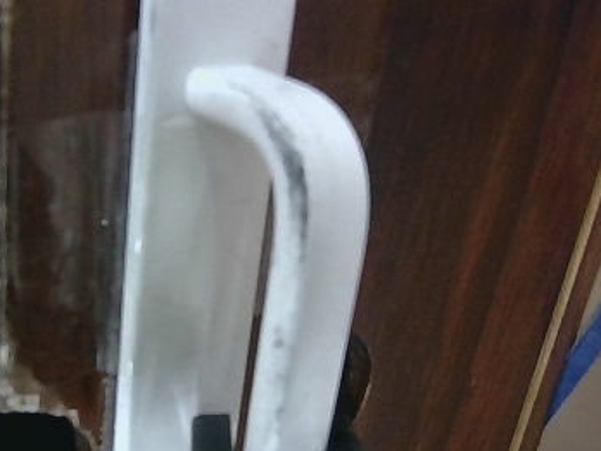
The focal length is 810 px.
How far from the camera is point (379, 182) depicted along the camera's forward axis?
0.176 m

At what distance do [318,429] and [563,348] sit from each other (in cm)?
15.5

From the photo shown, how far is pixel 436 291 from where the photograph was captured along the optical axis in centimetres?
20.7

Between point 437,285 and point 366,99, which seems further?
point 437,285

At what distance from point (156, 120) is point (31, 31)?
23 millimetres

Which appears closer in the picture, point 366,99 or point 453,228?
point 366,99

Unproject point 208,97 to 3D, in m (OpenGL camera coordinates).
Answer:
(-0.014, 0.020, -0.124)

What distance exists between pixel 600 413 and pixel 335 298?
6.91 inches

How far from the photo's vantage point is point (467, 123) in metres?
0.189

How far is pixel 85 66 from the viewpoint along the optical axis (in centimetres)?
11.9

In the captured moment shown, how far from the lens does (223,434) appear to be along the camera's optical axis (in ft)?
0.460

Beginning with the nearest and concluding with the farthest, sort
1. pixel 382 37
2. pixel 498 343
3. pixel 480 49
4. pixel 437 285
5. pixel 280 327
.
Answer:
pixel 280 327 < pixel 382 37 < pixel 480 49 < pixel 437 285 < pixel 498 343

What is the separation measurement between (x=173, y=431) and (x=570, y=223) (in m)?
0.138

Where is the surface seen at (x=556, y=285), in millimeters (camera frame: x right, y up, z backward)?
(75, -18, -247)

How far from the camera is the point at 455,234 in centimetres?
20.3

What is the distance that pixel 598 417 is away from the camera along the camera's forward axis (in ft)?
0.871

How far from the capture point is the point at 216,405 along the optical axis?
0.156 metres

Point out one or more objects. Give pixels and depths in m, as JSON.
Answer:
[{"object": "white handle", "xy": [297, 282], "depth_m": 0.116}]
